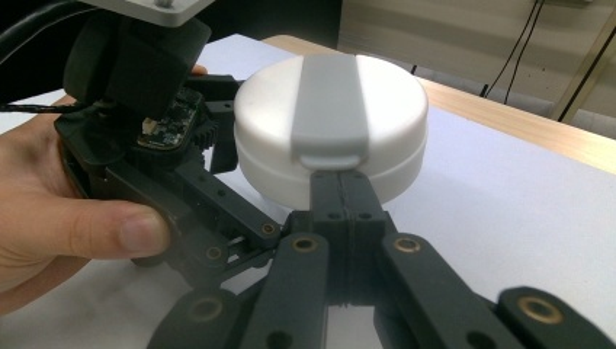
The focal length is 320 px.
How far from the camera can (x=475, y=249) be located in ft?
0.675

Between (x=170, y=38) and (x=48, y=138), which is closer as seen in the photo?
(x=170, y=38)

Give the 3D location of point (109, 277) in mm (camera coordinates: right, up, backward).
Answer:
(-123, -64, -195)

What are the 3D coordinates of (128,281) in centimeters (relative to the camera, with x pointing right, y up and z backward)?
(-11.0, -6.6, -19.3)

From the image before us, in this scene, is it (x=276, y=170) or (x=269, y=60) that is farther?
(x=269, y=60)

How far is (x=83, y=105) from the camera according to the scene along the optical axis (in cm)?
11.5

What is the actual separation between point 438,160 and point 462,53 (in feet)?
3.983

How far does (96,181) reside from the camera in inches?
4.26

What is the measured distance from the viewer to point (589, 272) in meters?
0.192

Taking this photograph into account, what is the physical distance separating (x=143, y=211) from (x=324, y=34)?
1260 mm

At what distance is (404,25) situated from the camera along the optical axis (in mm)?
1349

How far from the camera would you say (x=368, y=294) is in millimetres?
79

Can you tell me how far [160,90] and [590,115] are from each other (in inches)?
59.24

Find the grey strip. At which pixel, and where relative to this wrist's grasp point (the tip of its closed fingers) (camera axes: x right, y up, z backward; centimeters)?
(330, 102), offset (-0.1, 3.1, 0.6)

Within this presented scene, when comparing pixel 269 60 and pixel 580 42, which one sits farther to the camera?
pixel 580 42

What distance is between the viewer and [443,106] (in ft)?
1.261

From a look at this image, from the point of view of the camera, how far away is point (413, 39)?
53.53 inches

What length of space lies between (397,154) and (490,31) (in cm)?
136.2
